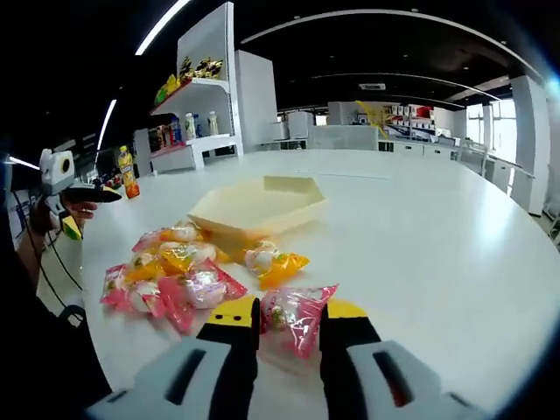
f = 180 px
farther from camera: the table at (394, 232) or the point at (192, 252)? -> The table at (394, 232) is further.
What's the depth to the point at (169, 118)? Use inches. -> Its depth is about 179.4 inches.
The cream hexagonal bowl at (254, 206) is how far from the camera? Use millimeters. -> Depth: 319 millimeters.
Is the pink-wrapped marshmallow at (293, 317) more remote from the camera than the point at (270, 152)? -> No.
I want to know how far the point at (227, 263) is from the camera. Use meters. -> Roughly 0.185 meters from the viewpoint.
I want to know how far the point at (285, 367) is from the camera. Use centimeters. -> Close to 8.4 centimeters.
